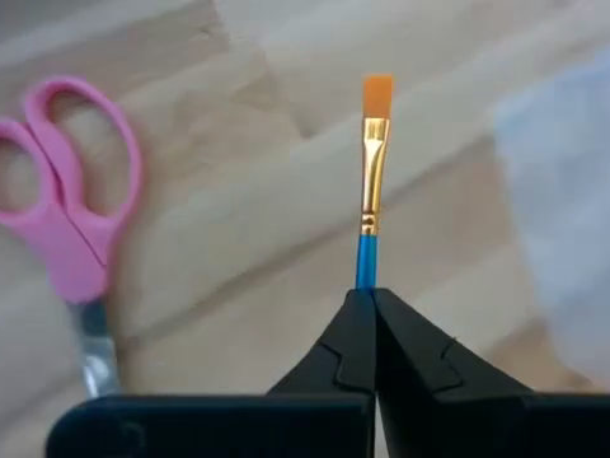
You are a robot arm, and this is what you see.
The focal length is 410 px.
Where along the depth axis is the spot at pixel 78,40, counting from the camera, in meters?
About 0.147 meters
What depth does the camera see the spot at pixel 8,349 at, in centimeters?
About 15.2 centimeters
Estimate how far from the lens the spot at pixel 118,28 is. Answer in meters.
About 0.149 meters
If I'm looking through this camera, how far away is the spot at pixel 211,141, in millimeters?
About 160 millimeters
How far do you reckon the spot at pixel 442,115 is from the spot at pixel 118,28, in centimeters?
About 13.1 centimeters
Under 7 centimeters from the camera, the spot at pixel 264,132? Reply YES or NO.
NO
